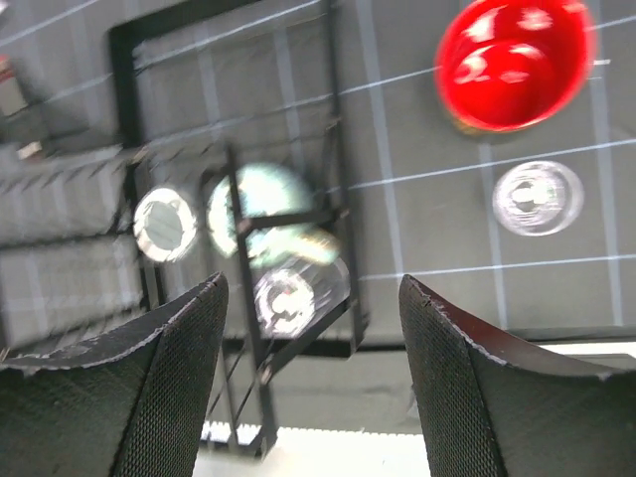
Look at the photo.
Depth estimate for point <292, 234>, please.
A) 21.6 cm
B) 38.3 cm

B

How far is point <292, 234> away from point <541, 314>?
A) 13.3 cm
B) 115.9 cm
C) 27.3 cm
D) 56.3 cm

C

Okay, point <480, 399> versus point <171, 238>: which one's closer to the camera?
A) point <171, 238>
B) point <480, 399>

B

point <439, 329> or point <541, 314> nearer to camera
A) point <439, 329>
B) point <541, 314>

A

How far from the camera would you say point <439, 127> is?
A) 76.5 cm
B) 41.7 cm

B

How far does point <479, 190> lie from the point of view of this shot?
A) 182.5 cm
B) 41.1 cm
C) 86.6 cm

B

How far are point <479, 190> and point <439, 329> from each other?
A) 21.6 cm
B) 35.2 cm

B

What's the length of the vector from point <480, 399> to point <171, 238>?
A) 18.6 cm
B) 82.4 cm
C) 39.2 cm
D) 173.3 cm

C

